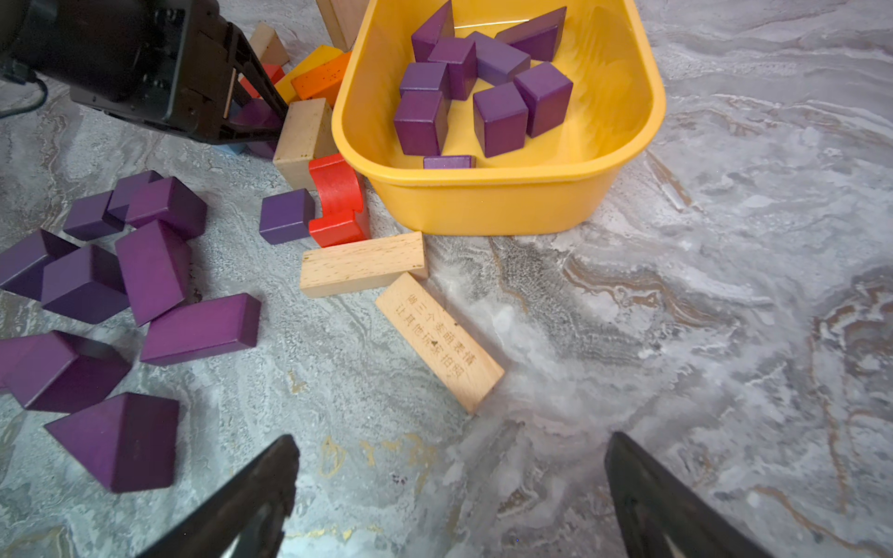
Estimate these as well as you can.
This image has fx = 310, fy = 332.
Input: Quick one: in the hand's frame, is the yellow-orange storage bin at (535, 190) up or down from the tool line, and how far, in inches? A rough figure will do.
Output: up 2 in
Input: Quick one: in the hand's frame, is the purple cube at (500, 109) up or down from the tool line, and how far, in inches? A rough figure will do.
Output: up 3 in
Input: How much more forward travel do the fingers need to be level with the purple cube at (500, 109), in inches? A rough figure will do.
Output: 6 in
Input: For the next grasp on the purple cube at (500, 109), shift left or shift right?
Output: right
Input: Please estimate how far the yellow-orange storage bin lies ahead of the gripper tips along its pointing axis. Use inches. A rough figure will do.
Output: 3 in
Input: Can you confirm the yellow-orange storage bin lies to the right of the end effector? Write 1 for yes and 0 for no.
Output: 1
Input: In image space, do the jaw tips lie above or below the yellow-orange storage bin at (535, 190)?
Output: below
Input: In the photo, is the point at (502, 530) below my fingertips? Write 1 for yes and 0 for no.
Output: 1
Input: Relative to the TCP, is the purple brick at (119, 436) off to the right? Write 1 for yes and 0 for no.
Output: 0
